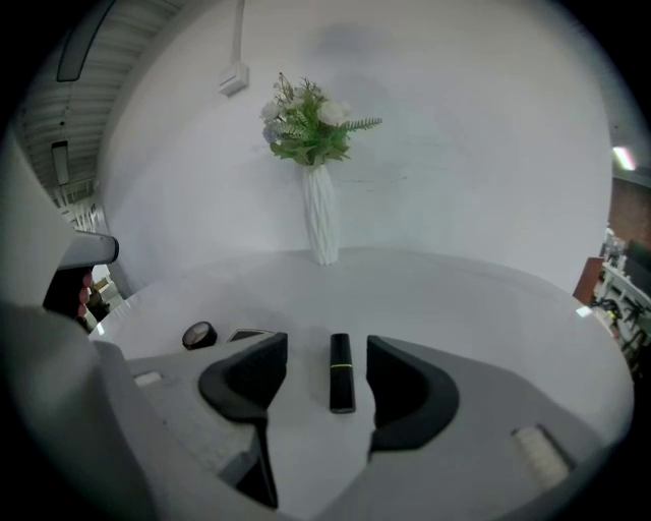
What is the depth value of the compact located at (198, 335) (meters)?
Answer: 0.158
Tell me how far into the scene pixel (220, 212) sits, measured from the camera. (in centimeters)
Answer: 46.1
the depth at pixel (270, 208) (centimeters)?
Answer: 42.3
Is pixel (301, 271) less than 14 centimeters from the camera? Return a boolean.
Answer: False
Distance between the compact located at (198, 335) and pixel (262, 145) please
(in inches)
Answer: 18.2
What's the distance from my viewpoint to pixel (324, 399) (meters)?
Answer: 0.109
